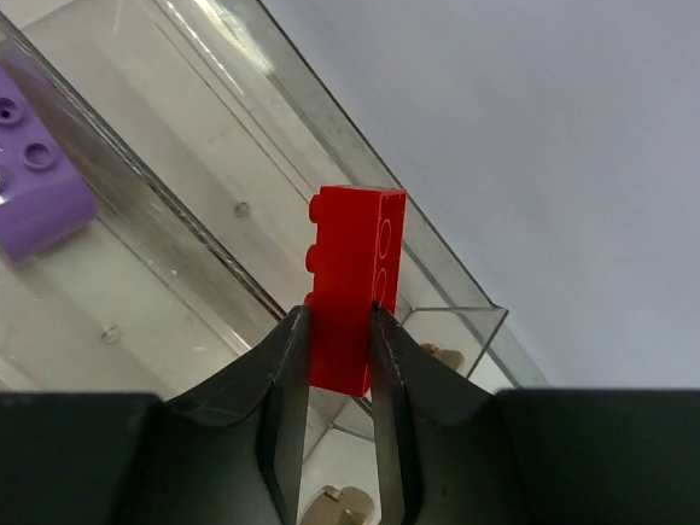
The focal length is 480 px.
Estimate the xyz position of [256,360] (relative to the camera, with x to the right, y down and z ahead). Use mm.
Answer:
(-20, 20, 99)

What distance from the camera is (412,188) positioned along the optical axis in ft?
0.95

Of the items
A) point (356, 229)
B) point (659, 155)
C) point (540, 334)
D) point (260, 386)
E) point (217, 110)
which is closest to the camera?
point (260, 386)

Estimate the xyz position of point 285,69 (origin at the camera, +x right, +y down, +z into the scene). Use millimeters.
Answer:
(-33, -100, 243)

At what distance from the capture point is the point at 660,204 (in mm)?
205

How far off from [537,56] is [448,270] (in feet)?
0.44

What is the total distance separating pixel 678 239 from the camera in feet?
0.70

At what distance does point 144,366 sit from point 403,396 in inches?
5.89

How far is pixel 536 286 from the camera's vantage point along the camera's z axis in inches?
11.43

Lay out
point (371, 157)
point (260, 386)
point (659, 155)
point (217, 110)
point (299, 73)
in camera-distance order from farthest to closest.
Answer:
point (371, 157), point (299, 73), point (217, 110), point (659, 155), point (260, 386)

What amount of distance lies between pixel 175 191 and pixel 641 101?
193mm

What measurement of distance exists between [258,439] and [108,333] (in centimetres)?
13.8

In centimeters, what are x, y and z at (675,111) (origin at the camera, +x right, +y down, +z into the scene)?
(12.1, -5.6, 17.6)

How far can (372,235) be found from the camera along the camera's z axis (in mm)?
133

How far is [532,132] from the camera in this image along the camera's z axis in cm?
21.7

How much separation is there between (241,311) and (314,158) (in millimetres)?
88

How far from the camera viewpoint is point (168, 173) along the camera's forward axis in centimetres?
20.8

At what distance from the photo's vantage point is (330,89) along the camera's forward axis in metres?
0.26

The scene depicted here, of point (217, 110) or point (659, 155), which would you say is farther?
point (217, 110)

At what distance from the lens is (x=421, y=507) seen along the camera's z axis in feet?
0.22

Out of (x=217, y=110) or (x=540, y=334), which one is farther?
(x=540, y=334)

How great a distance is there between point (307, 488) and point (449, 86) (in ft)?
0.65

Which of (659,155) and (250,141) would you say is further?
(250,141)
